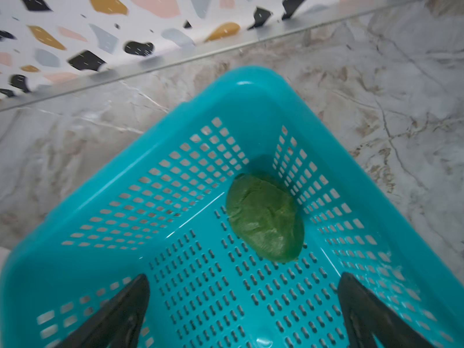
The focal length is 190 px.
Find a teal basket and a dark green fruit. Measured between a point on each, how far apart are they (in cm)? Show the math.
Teal basket: at (241, 78), depth ~ 13.4 cm
Dark green fruit: at (263, 219), depth ~ 15.8 cm
Offset in the image plane ~ 9.8 cm
Depth offset = 15.8 - 13.4 = 2.4 cm
Total distance = sqrt(offset in the image plane**2 + depth offset**2) = sqrt(9.8**2 + 2.4**2) = 10.1 cm
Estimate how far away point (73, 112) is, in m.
0.315
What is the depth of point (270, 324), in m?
0.192
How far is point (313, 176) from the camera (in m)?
0.136
